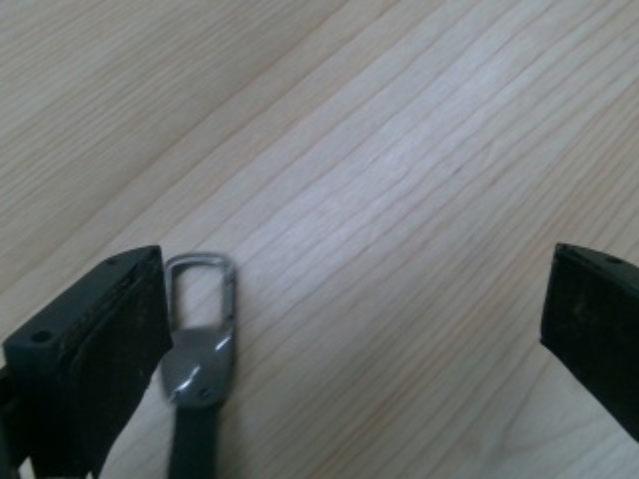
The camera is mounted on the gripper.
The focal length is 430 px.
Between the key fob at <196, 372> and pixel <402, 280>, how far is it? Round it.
About 0.06 meters
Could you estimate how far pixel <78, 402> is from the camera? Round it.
About 0.06 meters
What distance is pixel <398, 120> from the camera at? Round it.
About 0.14 meters
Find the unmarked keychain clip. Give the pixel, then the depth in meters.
<196, 332>, 0.12 meters
